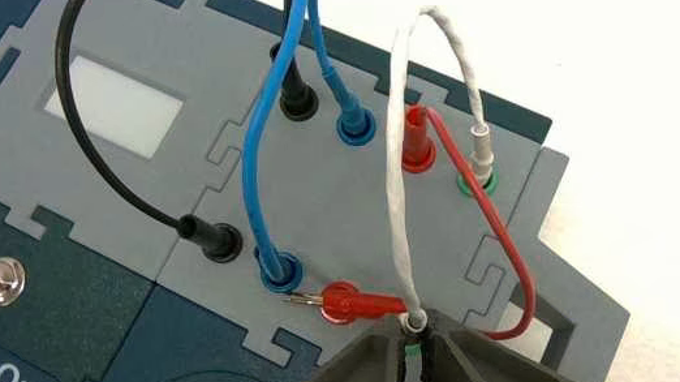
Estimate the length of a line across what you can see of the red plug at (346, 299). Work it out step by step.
Physical size ≈ 1.4 cm
Edges: (343, 281), (350, 322)
Size in pixels = √((350 - 343)² + (322 - 281)²) = 42 px
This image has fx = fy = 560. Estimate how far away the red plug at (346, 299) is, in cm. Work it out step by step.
Distance = focal length × physical size / size in pixels = 560 × 1.4 / 42 = 18.7 cm
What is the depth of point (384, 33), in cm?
29.4
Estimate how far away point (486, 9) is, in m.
0.294
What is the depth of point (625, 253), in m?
0.272
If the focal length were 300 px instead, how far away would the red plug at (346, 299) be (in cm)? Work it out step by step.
Distance = focal length × physical size / size in pixels = 300 × 1.4 / 42 = 10.0 cm
